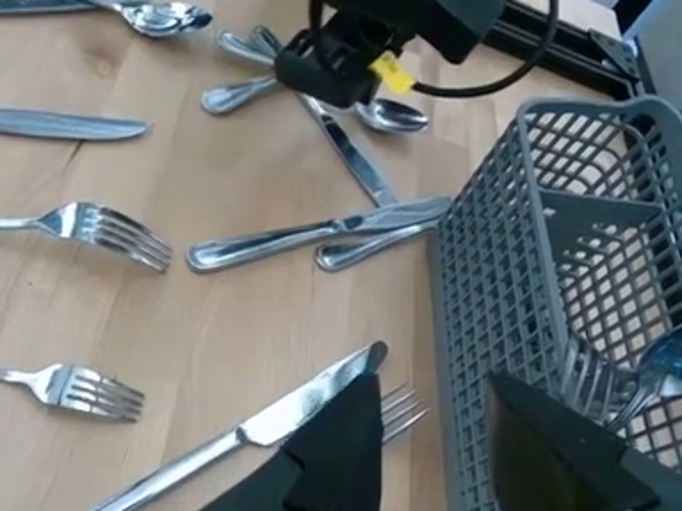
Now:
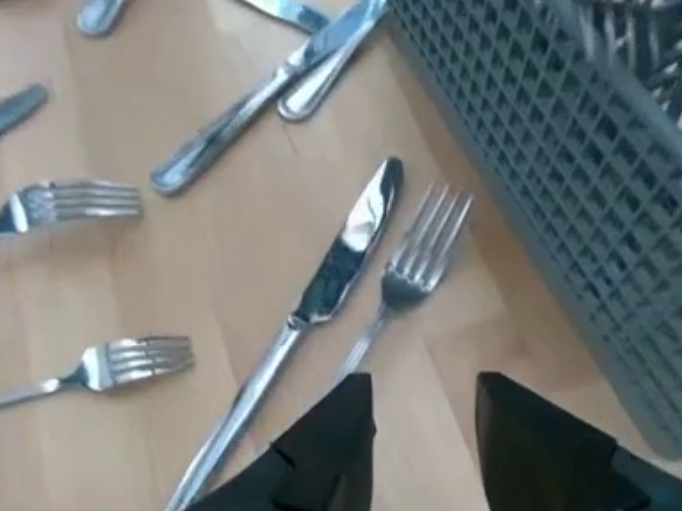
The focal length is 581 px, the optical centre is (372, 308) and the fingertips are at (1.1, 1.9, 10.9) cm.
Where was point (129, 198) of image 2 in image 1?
[162, 255]
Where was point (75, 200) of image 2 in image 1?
[121, 234]
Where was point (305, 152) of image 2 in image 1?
[319, 296]
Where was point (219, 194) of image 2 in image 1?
[235, 292]
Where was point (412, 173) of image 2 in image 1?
[391, 359]
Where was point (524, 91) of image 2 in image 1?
[501, 336]
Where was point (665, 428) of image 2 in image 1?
out of view
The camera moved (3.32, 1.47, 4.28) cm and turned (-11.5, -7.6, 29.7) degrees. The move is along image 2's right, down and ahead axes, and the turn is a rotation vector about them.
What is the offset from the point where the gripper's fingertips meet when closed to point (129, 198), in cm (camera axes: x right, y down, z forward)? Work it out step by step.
Match in image 1: (162, 255)
Lens distortion: small
Without the rotation = (162, 255) rotated by (11.5, 7.6, -29.7) degrees = (212, 235)
Disparity in x = 212 - 129 = 83 px
Pixels from centre = 212 - 372 = -160 px
Depth = (focal length · move right - pixels from centre · move ahead) / disparity = (581 · 3.32 - (-160) · 4.28) / 83 = (1928.92 - (-684.8)) / 83 = 2613.72 / 83 = 31.5 cm
Right of the camera = (x - centre x) · depth / focal length = (129 - 372) · 31.5 / 581 = -13.2 cm
Down from the camera = (y - centre y) · depth / focal length = (198 - 308) · 31.5 / 581 = -6.0 cm
Offset = (right, down, depth) - fingertips = (-13.2, -6.0, 31.5) - (1.1, 1.9, 10.9) = (-14.3, -7.9, 20.6) cm
Between the fingers? no
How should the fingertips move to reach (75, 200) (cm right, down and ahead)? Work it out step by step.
Match in image 1: (121, 234)
Lens distortion: small
Without the rotation = (121, 234) rotated by (11.5, 7.6, -29.7) degrees = (168, 237)
Disparity in x = 168 - 75 = 93 px
Pixels from centre = 168 - 372 = -204 px
Depth = (focal length · move right - pixels from centre · move ahead) / disparity = (581 · 3.32 - (-204) · 4.28) / 93 = (1928.92 - (-873.12)) / 93 = 2802.04 / 93 = 30.1 cm
Right of the camera = (x - centre x) · depth / focal length = (75 - 372) · 30.1 / 581 = -15.4 cm
Down from the camera = (y - centre y) · depth / focal length = (200 - 308) · 30.1 / 581 = -5.6 cm
Offset = (right, down, depth) - fingertips = (-15.4, -5.6, 30.1) - (1.1, 1.9, 10.9) = (-16.5, -7.5, 19.2) cm
Between the fingers? no
